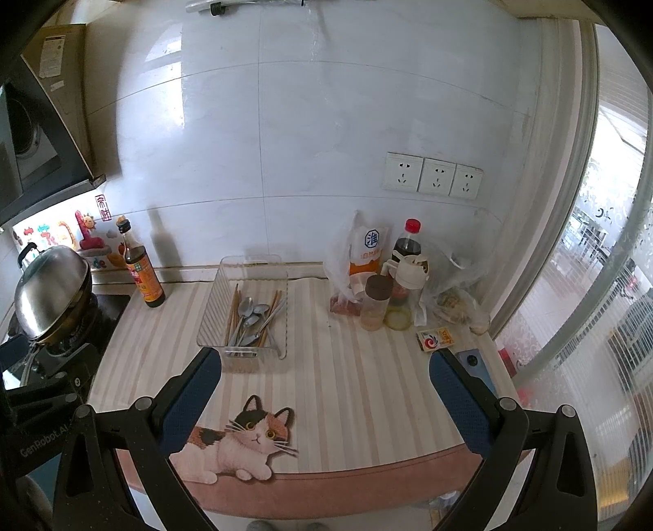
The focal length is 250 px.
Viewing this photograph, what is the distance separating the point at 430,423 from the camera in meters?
0.38

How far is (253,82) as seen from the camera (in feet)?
1.12

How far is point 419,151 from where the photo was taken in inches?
18.00

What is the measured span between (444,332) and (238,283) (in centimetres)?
51.9

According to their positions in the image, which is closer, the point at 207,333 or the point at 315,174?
the point at 207,333

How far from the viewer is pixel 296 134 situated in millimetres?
424

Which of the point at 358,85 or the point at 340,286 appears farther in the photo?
the point at 340,286

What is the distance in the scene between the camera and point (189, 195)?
481mm

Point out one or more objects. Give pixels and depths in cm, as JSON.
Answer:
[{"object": "small box", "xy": [435, 339], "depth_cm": 50.9}]

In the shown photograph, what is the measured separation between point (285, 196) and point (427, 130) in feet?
1.10

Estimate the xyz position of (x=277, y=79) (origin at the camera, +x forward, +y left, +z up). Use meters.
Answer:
(0.345, 0.087, 0.360)

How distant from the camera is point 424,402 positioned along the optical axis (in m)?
0.41

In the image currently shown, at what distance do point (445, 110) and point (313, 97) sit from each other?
0.27 m

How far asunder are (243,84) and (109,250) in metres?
0.58

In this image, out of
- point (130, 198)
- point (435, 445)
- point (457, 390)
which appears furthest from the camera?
point (130, 198)

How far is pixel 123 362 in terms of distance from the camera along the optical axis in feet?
1.35

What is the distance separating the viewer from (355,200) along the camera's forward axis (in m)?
0.53

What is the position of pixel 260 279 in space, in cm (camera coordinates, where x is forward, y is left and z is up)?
(63.9, 16.7, -0.1)
